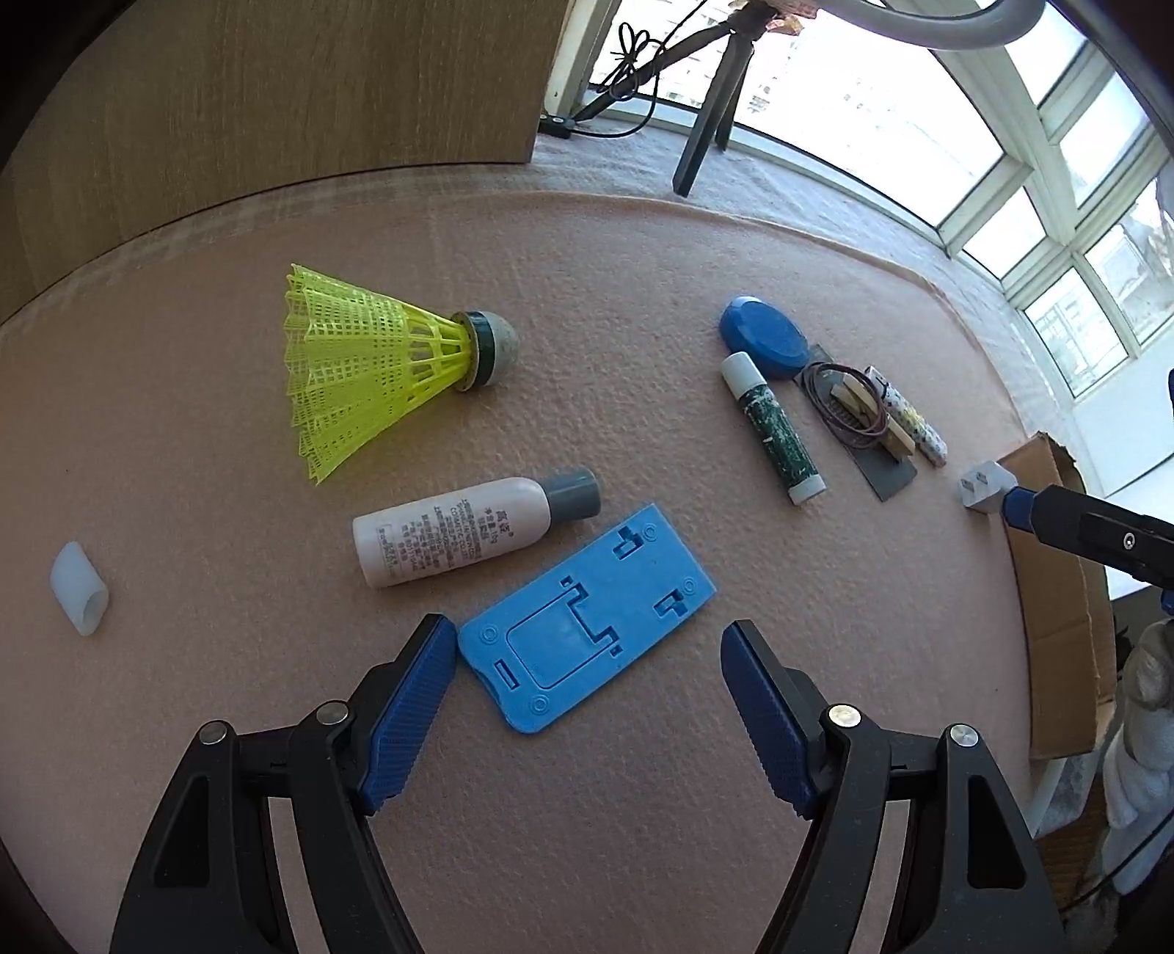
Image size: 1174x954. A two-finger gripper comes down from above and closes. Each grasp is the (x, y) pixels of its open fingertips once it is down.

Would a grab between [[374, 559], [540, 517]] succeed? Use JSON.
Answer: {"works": false, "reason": "too_narrow"}

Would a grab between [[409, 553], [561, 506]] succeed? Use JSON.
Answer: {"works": false, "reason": "too_narrow"}

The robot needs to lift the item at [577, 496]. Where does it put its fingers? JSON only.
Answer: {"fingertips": [[461, 470], [502, 599]]}

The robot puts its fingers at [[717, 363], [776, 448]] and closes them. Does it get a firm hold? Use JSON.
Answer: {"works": false, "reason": "finger_hits_object"}

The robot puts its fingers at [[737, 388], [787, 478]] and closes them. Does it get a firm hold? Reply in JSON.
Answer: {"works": false, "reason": "too_narrow"}

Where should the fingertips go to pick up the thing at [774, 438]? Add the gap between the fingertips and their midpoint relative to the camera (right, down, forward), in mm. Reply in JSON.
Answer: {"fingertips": [[715, 354], [809, 519]], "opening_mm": 85, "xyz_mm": [75, -30, 184]}

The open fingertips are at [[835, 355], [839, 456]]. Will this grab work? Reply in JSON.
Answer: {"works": true}

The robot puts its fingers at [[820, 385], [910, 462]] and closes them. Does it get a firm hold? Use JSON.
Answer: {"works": true}

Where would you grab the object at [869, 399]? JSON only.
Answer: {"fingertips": [[839, 357], [878, 473]]}

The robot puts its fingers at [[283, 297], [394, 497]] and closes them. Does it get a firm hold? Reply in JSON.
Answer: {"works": true}

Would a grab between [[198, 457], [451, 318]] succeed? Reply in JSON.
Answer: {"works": false, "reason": "slips"}

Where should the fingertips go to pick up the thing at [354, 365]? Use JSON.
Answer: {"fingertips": [[269, 306], [423, 466]]}

